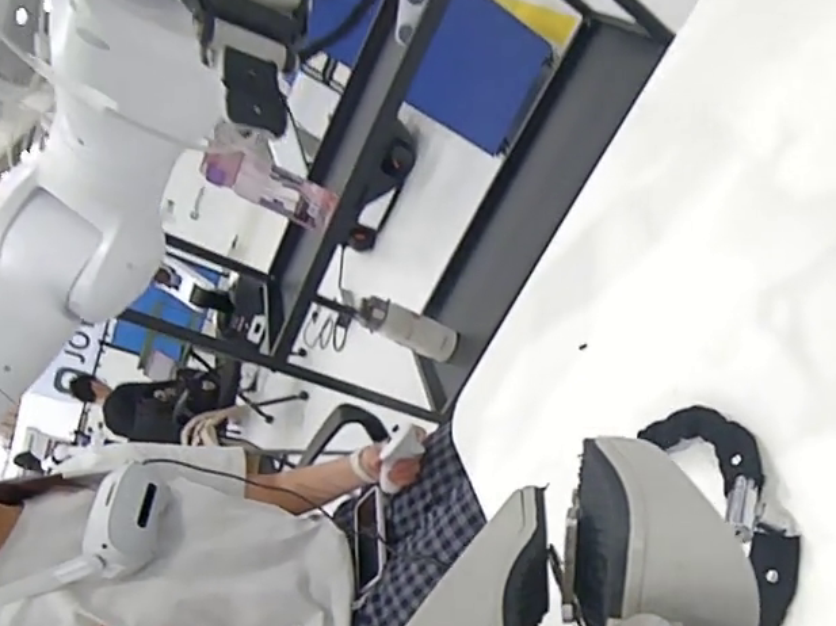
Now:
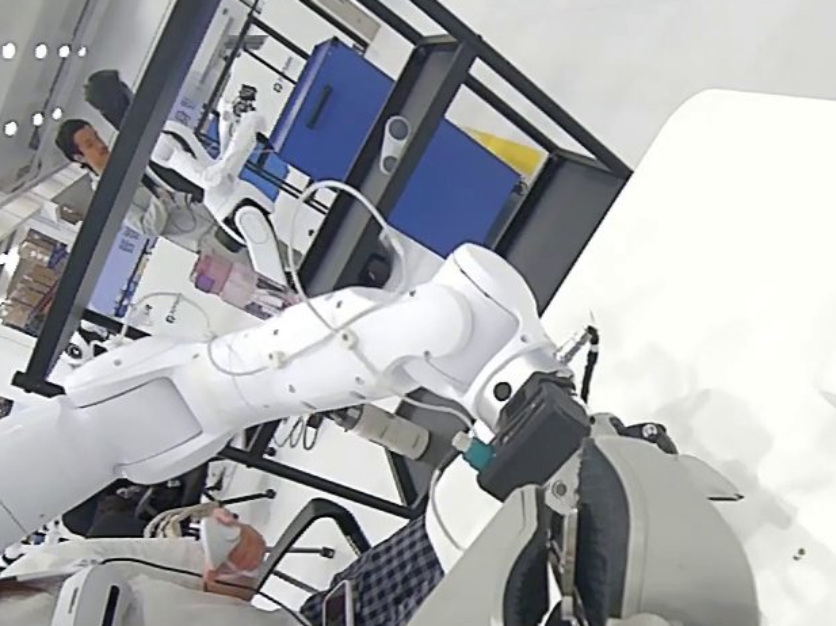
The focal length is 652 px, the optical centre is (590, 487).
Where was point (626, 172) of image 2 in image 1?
[667, 37]
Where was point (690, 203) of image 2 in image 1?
[740, 71]
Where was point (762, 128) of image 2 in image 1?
out of view
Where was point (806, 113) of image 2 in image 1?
out of view
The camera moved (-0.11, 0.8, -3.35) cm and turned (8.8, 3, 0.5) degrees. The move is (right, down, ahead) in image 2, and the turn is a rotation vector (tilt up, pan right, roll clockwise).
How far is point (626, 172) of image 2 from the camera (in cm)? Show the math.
Same point in image 1: (667, 37)
Lens distortion: too large to triangulate
Depth ≈ 107.8 cm
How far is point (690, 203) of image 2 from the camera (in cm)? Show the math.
Same point in image 1: (740, 71)
Lens distortion: too large to triangulate
Depth ≈ 65.0 cm
